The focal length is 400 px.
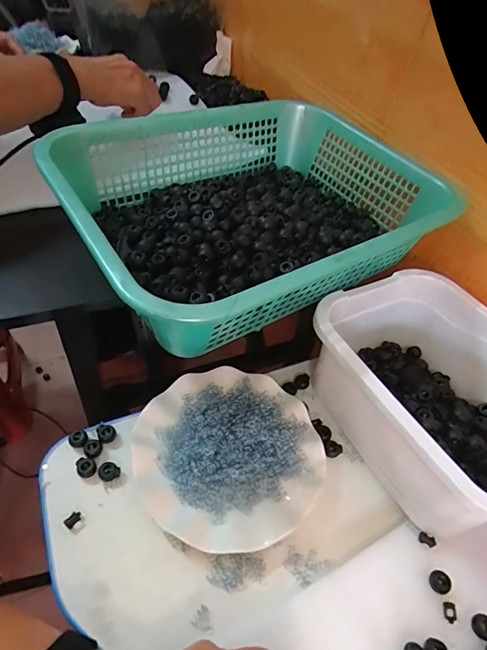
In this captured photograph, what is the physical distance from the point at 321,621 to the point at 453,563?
0.439ft

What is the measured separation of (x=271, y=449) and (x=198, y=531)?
0.326 feet

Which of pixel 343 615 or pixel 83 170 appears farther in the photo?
pixel 83 170

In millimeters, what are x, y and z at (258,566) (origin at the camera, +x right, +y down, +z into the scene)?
(13, 213, 351)

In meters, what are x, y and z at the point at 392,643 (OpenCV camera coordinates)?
(0.120, 0.257, 0.320)

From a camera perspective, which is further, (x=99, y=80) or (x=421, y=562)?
(x=99, y=80)

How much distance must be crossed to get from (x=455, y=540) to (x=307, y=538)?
140 mm

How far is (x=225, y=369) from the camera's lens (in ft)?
1.51

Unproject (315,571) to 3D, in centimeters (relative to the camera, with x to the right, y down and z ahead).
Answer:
(6.4, 21.9, 35.2)

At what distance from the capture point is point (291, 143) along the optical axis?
0.57 metres

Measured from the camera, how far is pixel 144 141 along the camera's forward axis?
0.47 meters

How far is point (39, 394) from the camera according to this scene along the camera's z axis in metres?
1.18

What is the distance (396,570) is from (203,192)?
42.6cm

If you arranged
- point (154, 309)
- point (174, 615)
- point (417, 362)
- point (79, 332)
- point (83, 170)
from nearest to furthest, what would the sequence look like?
point (154, 309), point (174, 615), point (83, 170), point (417, 362), point (79, 332)

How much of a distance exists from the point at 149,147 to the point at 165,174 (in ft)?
0.12

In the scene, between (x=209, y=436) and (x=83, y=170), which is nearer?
(x=209, y=436)

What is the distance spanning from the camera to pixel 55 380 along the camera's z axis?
1190 mm

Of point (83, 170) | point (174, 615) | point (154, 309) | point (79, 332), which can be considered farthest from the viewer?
point (79, 332)

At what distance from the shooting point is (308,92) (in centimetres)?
96.0

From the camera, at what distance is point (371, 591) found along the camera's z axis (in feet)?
1.13

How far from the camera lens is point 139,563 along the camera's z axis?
343mm

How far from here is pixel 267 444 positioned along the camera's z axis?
0.40 metres

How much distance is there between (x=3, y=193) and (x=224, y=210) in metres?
0.28
